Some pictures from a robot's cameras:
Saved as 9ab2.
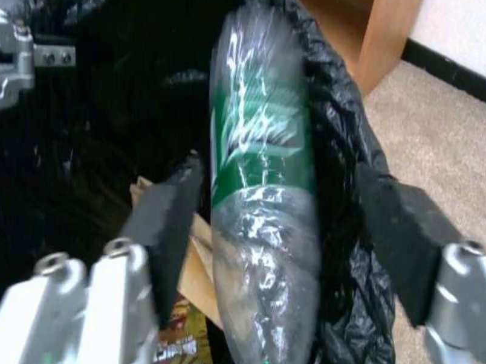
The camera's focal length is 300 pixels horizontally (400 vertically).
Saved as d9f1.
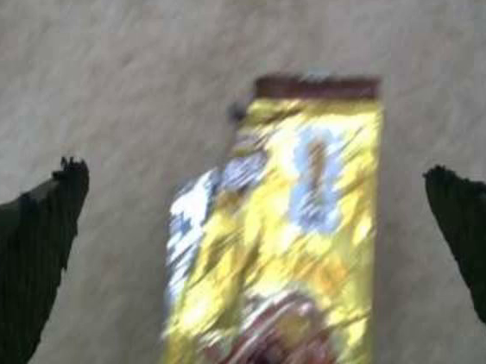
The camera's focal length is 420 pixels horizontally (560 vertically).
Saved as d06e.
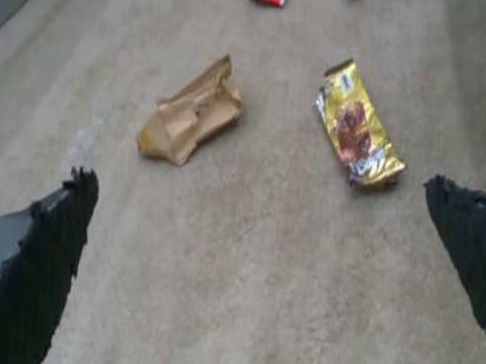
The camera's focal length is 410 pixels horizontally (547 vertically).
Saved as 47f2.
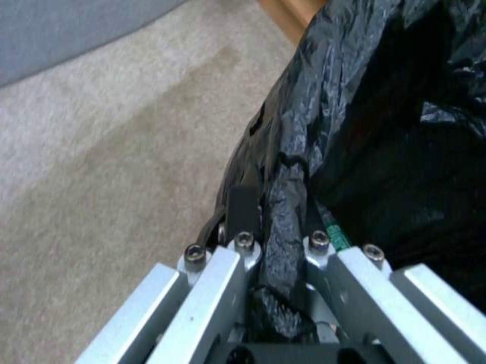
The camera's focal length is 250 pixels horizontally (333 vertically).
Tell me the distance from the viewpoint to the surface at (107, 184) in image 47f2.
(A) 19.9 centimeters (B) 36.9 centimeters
(B) 36.9 centimeters

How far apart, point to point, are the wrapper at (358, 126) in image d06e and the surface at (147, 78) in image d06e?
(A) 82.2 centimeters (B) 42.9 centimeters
(B) 42.9 centimeters

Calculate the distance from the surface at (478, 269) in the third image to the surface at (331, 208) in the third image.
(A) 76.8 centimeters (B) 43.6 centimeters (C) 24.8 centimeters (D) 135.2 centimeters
(B) 43.6 centimeters

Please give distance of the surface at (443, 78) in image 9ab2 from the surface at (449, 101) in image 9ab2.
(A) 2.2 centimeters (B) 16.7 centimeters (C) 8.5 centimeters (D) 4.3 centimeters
(C) 8.5 centimeters

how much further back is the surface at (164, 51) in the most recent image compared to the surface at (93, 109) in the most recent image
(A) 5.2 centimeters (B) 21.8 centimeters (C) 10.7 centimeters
(C) 10.7 centimeters

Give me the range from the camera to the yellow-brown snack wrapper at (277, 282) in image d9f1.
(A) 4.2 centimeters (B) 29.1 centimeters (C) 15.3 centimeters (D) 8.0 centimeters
(C) 15.3 centimeters

